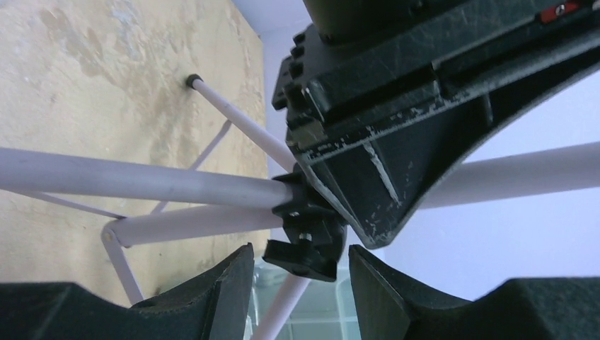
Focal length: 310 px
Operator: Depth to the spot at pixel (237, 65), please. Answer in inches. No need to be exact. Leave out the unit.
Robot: 22
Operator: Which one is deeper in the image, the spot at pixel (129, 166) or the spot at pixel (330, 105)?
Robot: spot at pixel (129, 166)
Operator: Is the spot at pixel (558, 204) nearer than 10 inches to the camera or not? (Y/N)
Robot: N.
